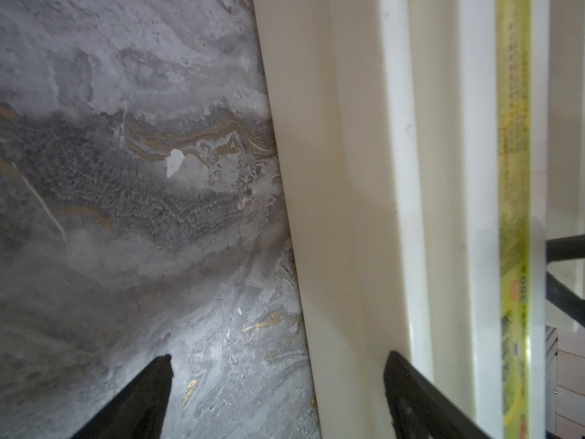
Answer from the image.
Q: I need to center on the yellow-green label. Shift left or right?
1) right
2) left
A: 1) right
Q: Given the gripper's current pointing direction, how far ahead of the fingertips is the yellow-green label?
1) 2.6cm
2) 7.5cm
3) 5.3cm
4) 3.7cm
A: 4) 3.7cm
